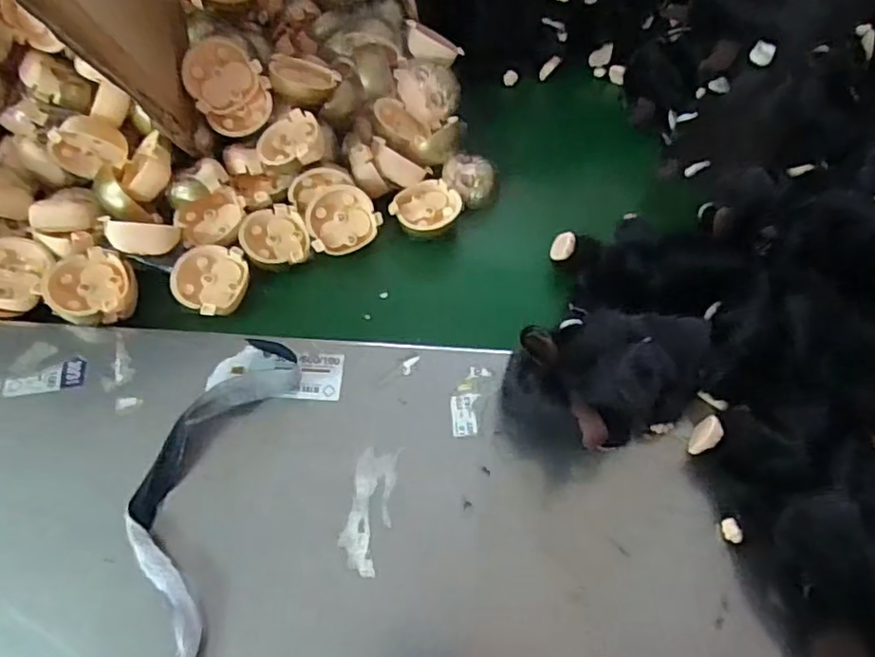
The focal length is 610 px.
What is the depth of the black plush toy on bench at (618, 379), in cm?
35.4
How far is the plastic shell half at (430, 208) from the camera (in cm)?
46.2
